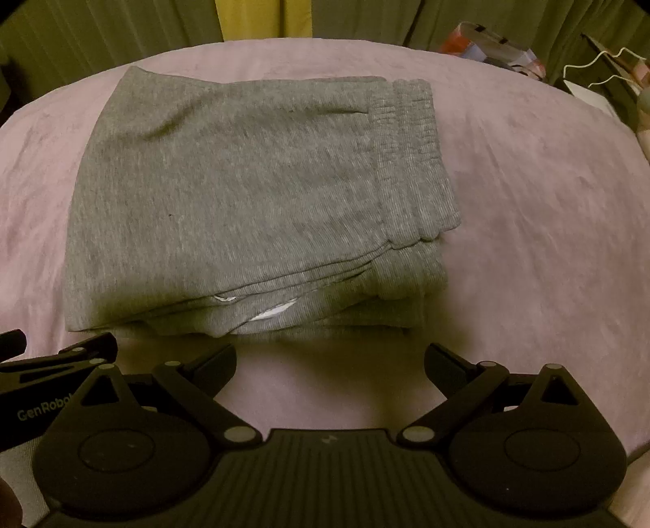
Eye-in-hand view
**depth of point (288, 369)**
20.4 cm

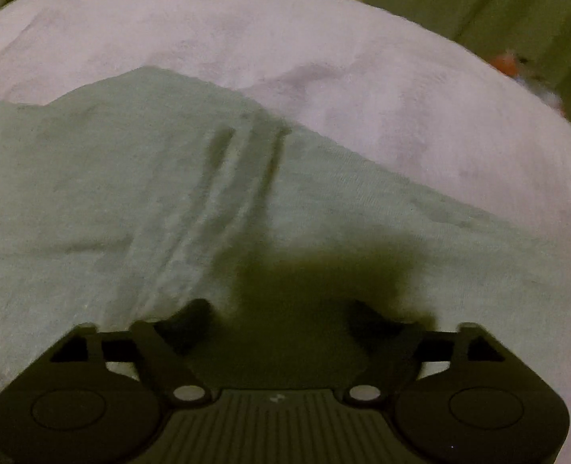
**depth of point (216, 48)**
20.4 cm

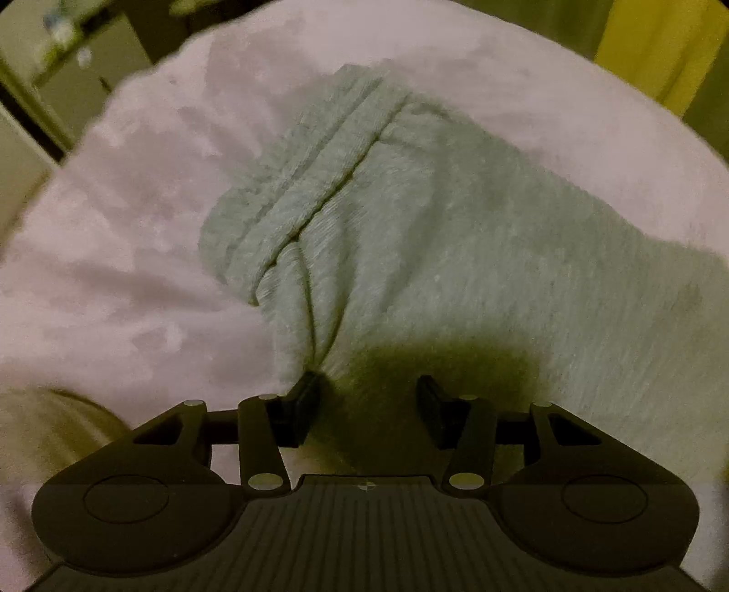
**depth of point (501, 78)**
28.1 cm

